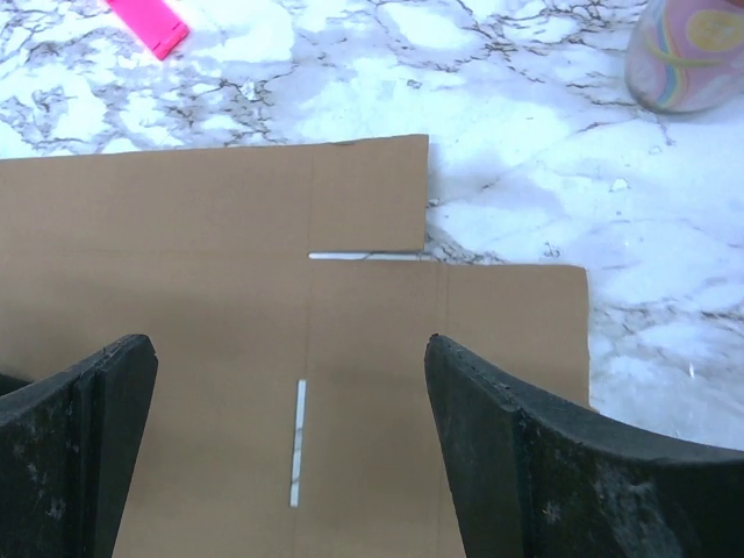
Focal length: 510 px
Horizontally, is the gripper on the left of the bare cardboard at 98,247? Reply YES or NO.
NO.
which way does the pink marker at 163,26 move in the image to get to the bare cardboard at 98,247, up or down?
Down.
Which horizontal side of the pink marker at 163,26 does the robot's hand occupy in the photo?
Right.
